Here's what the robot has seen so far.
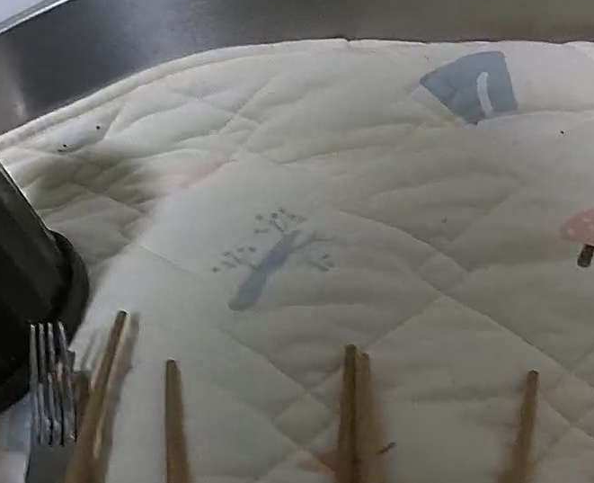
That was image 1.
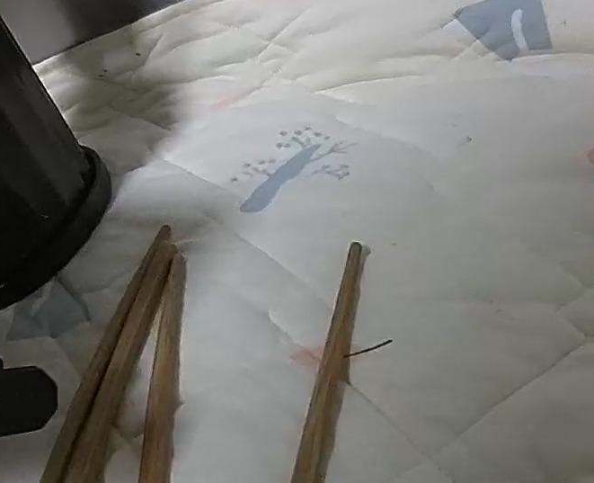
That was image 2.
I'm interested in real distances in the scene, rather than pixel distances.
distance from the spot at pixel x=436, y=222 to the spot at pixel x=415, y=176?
Approximately 2.7 centimeters.
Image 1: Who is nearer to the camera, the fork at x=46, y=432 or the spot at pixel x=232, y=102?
The fork at x=46, y=432.
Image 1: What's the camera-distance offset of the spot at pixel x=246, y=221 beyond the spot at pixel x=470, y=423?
Approximately 9.6 centimeters.
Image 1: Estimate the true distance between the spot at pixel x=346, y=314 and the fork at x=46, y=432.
Approximately 13.5 centimeters.
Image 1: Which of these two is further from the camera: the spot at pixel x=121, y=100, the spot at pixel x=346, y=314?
The spot at pixel x=121, y=100.
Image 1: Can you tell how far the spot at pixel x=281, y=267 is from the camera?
Approximately 23.8 centimeters.
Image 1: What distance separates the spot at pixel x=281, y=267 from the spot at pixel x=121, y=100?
Approximately 15.2 centimeters.
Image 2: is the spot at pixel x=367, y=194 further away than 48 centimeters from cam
No.
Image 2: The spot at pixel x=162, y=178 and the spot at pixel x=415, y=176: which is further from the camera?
The spot at pixel x=162, y=178.
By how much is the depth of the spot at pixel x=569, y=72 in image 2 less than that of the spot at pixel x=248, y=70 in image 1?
5.0 centimeters.
